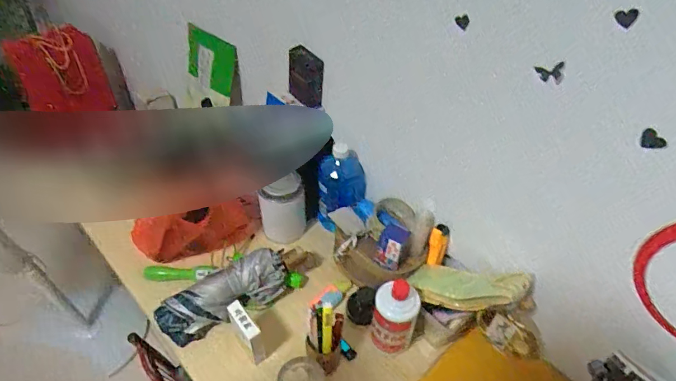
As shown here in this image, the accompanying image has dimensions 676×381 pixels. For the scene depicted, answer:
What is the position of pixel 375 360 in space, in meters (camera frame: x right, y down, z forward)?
(0.075, 0.336, 0.875)

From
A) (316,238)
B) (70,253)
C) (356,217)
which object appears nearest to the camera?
(356,217)

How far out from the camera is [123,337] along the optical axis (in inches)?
47.54

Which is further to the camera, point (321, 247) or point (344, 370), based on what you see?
point (321, 247)

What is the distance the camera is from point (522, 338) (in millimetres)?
810

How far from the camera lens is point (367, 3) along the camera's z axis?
2.779ft

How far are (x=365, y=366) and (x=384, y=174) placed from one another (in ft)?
1.280

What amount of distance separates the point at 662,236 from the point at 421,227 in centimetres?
39.1

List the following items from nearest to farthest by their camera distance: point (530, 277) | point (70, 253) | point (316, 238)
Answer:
point (530, 277) → point (316, 238) → point (70, 253)

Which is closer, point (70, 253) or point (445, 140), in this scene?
point (445, 140)

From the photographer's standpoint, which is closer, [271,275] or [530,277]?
[530,277]

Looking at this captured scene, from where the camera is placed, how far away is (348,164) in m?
0.937

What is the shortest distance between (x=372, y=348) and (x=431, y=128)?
452 mm

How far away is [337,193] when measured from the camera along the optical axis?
38.46 inches

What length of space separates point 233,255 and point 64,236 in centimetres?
47.7

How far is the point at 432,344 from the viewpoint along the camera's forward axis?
2.795ft

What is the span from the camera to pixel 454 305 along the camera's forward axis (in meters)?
0.778

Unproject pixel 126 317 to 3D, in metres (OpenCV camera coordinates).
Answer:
(-0.572, 0.343, 1.197)

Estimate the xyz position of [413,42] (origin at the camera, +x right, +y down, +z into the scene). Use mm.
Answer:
(151, -294, 882)

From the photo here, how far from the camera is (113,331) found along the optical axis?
1200mm

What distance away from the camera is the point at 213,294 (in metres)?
0.865

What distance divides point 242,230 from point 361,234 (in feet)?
0.987

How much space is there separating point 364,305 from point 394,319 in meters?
0.178
